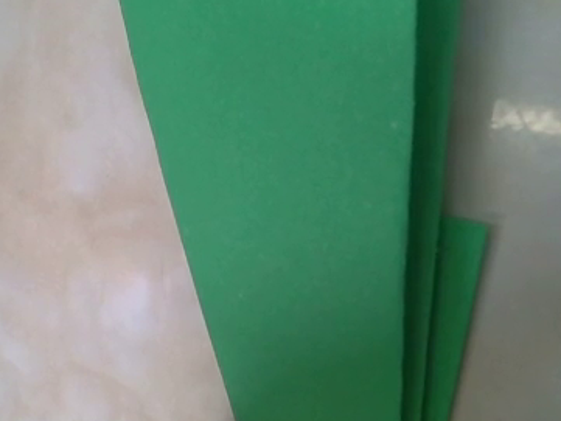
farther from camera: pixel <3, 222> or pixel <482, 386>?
Pixel <3, 222> is further away.
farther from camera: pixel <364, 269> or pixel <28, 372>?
Pixel <28, 372> is further away.
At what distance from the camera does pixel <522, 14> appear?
About 6.5 cm.
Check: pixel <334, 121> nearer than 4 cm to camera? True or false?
False.
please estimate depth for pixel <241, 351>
Looks like 8.1 cm.
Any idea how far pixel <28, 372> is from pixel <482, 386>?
My estimate is 9.0 cm.
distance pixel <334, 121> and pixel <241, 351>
It's about 3.3 cm.
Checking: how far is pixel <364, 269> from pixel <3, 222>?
approx 8.2 cm
